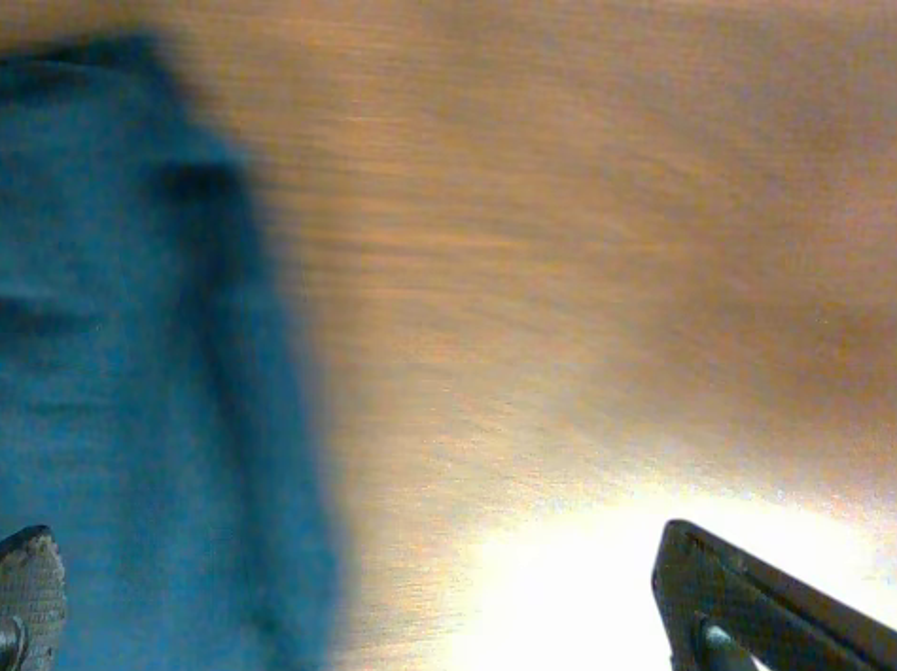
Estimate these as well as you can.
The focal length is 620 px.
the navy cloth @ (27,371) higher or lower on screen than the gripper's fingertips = Higher.
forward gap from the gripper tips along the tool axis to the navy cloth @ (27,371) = 11.2 centimeters.
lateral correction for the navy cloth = Left by 11.4 centimeters.
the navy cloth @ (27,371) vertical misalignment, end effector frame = Down by 2.9 centimeters.
